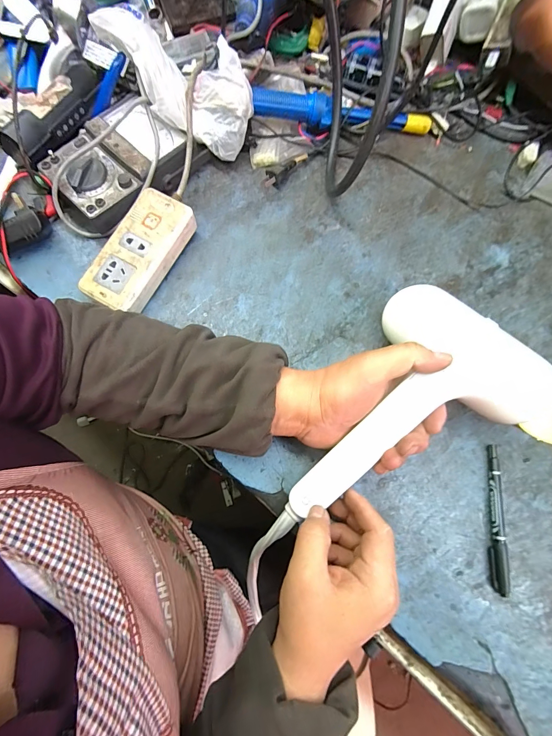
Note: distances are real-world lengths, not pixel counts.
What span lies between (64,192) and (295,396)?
365mm

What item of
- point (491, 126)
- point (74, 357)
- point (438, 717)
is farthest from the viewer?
point (438, 717)

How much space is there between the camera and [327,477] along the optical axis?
11.88 inches

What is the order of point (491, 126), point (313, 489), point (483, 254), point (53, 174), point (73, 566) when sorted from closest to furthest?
point (73, 566) < point (313, 489) < point (53, 174) < point (483, 254) < point (491, 126)

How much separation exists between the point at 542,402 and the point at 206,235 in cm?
39.3

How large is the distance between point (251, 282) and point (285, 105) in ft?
0.791

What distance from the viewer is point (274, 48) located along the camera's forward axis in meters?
0.503

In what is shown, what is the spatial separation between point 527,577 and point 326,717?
0.761 feet

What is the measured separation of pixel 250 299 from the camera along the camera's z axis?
39.2 centimetres

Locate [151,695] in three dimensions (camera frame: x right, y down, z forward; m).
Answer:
(-0.085, 0.216, 0.201)

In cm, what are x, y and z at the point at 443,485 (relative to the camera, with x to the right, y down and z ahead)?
(16.7, 12.1, 34.8)

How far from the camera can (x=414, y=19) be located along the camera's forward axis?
0.495m

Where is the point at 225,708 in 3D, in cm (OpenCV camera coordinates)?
(-4.3, 27.3, 24.9)

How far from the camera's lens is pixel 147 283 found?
35.2cm

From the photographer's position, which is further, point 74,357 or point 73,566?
point 74,357

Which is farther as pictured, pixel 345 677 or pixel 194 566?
pixel 194 566

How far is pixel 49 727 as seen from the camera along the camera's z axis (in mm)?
148

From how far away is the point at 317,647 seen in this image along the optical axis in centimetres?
23.7

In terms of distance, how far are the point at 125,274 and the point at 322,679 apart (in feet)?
1.345

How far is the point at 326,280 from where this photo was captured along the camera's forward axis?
1.330ft

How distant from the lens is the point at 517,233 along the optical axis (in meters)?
0.446

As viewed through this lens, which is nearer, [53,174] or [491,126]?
[53,174]

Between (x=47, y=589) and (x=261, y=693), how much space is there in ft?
0.555
